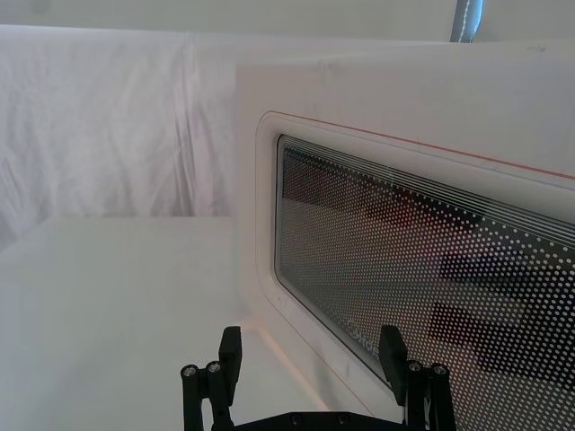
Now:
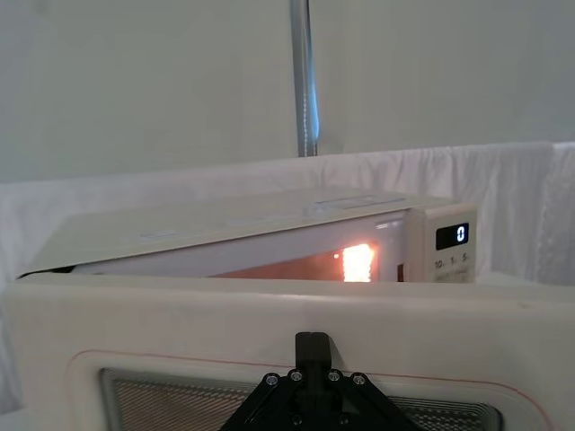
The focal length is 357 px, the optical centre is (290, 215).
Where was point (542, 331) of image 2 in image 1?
out of view
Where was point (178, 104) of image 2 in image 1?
out of view
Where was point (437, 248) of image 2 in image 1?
out of view
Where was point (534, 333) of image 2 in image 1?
out of view
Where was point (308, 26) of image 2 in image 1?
out of view
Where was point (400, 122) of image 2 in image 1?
out of view
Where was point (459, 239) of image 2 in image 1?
out of view
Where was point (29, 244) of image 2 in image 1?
[204, 88]
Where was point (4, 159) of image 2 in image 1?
[181, 22]
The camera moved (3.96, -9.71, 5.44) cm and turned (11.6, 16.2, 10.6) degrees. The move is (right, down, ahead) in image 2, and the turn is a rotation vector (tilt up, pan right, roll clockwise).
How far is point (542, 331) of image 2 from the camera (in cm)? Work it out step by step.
Match in image 1: out of view, so can't triangulate
Depth ≈ 14.9 cm
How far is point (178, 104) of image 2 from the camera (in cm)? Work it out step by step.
Match in image 1: out of view, so can't triangulate
Depth ≈ 83.7 cm
